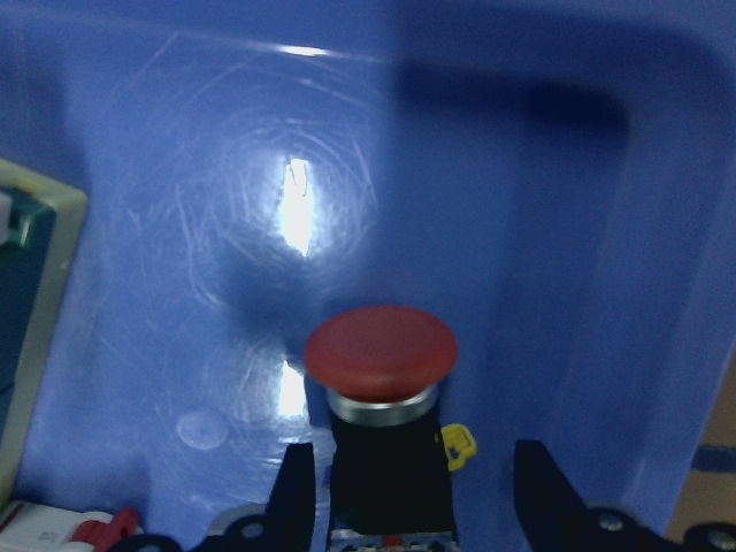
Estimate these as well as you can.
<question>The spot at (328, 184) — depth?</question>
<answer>~14.1 centimeters</answer>
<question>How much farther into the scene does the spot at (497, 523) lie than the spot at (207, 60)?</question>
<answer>~4.6 centimeters</answer>
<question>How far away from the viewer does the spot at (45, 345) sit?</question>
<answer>~15.3 centimeters</answer>
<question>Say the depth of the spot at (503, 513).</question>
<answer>~17.5 centimeters</answer>
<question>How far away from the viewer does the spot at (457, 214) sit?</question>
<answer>~14.3 centimeters</answer>
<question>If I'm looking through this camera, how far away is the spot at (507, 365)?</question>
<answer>~15.8 centimeters</answer>
